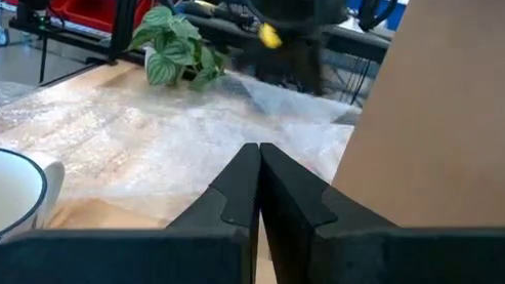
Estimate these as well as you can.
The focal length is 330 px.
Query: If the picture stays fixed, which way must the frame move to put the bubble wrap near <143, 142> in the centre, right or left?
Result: left
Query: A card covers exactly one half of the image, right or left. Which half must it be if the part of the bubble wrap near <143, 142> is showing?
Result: right
